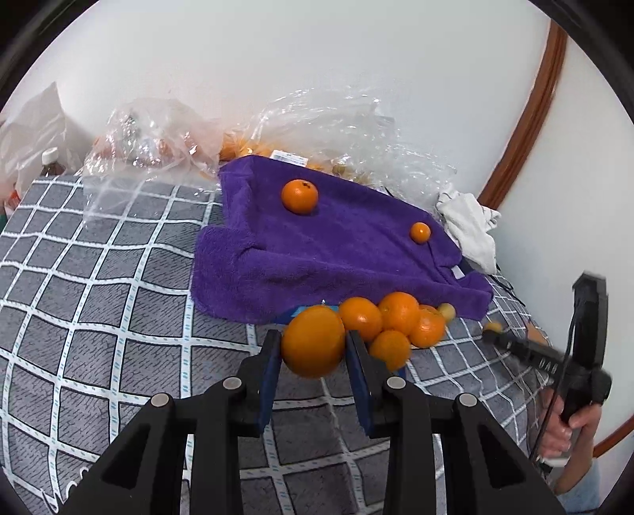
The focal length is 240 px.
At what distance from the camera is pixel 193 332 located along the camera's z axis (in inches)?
5.25

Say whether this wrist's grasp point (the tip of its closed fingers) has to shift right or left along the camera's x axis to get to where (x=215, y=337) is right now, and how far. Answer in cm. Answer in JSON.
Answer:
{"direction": "left", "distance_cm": 6.0}

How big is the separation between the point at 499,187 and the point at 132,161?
884 millimetres

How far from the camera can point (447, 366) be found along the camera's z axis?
198 mm

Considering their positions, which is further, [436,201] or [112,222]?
[436,201]

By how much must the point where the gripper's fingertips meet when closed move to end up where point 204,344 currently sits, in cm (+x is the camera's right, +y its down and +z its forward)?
(-6.5, 0.7, 0.0)

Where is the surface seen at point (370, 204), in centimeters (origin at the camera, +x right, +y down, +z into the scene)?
(9.0, -11.2, 36.7)

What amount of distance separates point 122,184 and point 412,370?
13.25 inches

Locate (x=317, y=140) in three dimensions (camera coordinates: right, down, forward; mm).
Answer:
(9, -240, 388)

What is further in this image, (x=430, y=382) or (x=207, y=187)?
(x=207, y=187)

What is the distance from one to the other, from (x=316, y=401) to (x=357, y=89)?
0.51 m

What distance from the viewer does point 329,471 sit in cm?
10.0

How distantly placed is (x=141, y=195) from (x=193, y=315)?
6.11 inches

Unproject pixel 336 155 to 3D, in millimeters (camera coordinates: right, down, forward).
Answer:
(43, -219, 409)

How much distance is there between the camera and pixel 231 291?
5.81 inches

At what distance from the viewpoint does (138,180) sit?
7.93 inches

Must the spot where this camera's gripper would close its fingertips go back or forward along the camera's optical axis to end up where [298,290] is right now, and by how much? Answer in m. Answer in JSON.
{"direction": "forward", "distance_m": 0.041}

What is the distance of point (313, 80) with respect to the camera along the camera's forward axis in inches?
13.51

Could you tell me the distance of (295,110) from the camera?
0.35 meters

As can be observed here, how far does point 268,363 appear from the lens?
0.09 m

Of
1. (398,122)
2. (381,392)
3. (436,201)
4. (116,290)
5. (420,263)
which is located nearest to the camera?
(381,392)

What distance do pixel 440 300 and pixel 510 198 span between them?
0.64 metres

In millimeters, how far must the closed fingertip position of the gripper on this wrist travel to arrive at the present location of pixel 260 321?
48

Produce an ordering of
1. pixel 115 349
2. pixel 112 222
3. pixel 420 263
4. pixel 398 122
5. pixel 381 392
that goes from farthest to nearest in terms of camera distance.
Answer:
pixel 398 122 → pixel 420 263 → pixel 112 222 → pixel 115 349 → pixel 381 392

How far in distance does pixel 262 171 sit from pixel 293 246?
0.432 ft

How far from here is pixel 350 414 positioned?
13.3 cm

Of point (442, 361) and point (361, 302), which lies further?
point (442, 361)
